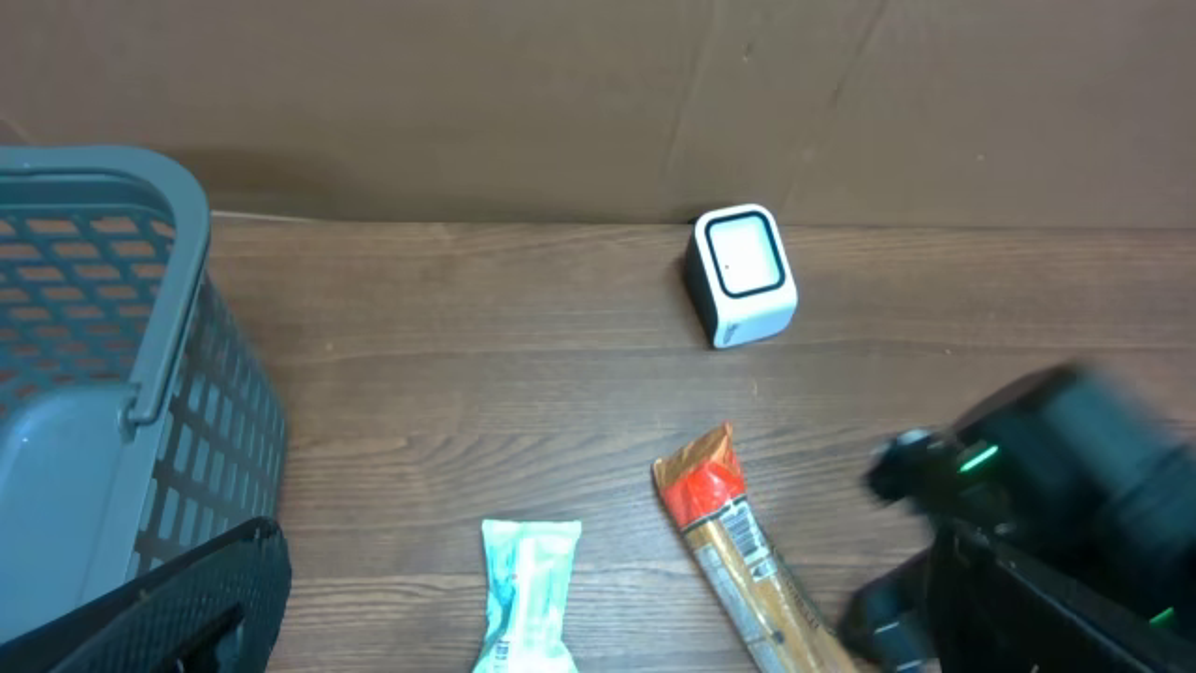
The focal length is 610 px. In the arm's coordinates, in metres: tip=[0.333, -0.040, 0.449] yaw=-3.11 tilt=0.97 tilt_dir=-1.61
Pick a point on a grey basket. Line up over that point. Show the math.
Grey basket: pixel (142, 423)
Where the gripper would land: (534, 653)
Offset right in the picture ≈ -0.203 m
Offset up in the picture ≈ 0.088 m
Picture right, in the arm's axes = (cos(yaw), sin(yaw)) = (cos(-3.11), sin(-3.11)) = (-1.000, -0.032)
Picture up, in the arm's axes = (-sin(yaw), cos(yaw)) = (0.032, -1.000)
Move = offset right * picture right + offset up * picture up = -0.203 * (-1.000, -0.032) + 0.088 * (0.032, -1.000) = (0.206, -0.082) m
Target = tip + move = (0.333, -0.040) + (0.206, -0.082) = (0.539, -0.122) m
Length of the move = sqrt(0.206^2 + (-0.082)^2) = 0.222 m
Lined up before moving (within 0.02 m)? 0.222 >= 0.02, so no
